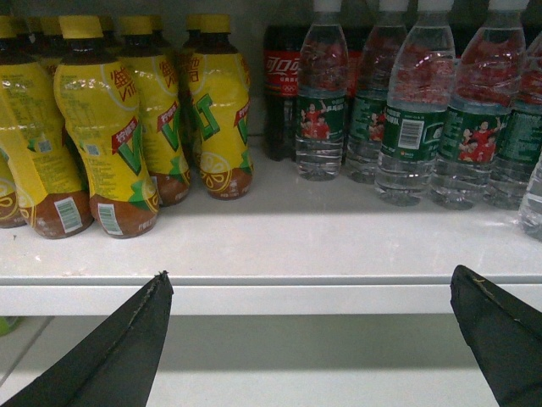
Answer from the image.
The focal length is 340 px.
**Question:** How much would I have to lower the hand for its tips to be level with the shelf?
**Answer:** 5.5 inches

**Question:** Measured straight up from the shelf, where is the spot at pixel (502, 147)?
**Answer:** 3.0 inches

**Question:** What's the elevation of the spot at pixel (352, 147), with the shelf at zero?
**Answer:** 1.9 inches

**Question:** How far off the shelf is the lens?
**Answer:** 8.3 inches

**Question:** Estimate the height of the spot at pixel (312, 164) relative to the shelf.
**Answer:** 1.0 inches

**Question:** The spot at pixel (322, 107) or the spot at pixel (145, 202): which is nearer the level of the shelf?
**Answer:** the spot at pixel (145, 202)

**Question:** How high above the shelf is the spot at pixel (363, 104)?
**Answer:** 4.2 inches

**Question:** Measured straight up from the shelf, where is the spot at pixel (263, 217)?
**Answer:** 0.0 inches

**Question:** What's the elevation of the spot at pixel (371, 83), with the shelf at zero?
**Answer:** 5.2 inches

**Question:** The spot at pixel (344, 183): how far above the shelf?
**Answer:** 0.0 inches

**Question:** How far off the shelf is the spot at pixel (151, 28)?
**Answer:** 7.7 inches

